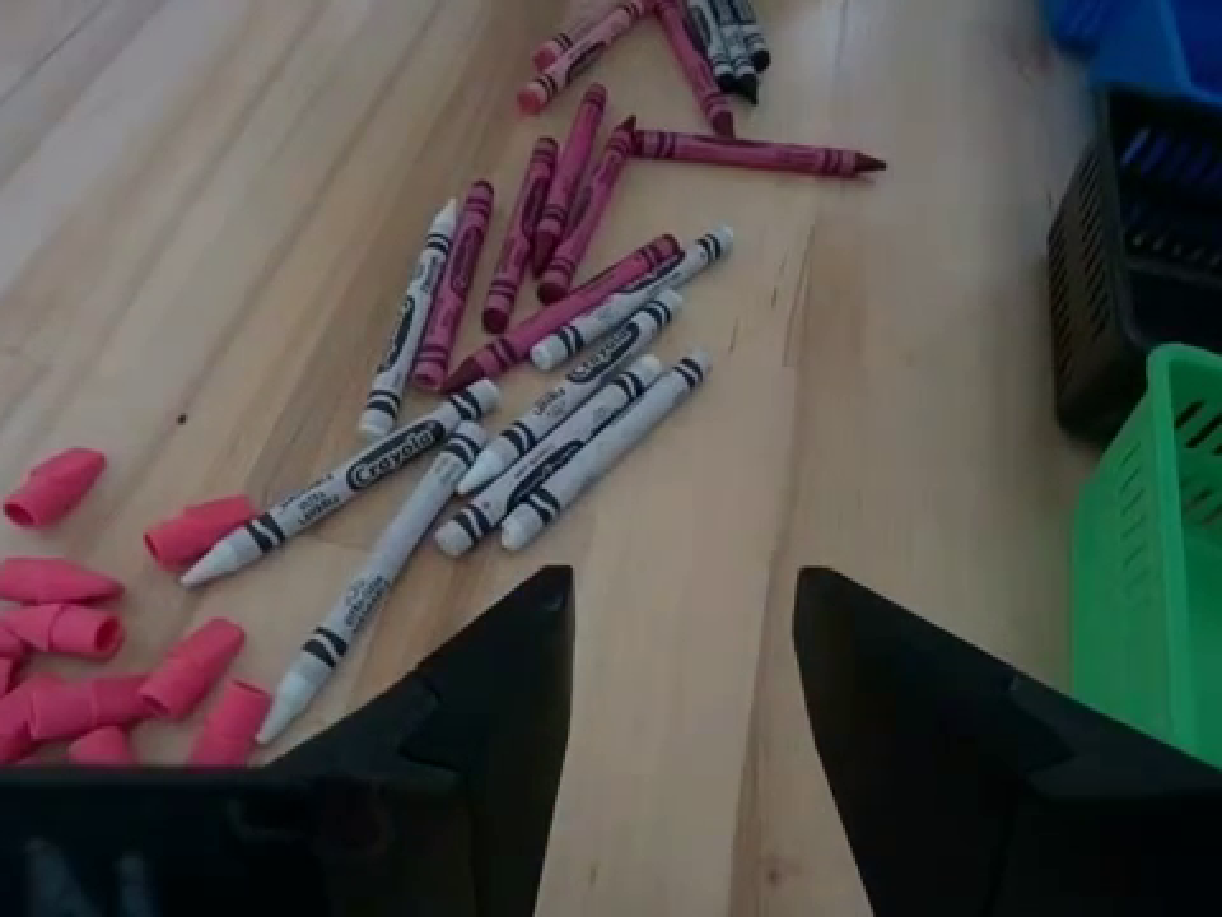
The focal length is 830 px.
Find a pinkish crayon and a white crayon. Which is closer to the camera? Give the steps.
Pinkish crayon: at (477, 202), depth ≈ 26.4 cm
White crayon: at (332, 640), depth ≈ 19.1 cm
Depths: 19.1 < 26.4
Closer to the camera: white crayon
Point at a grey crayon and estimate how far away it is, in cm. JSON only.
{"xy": [625, 431], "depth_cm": 22.6}
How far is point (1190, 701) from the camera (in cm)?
15.1
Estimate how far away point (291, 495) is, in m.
0.211
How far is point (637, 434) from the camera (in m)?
0.228
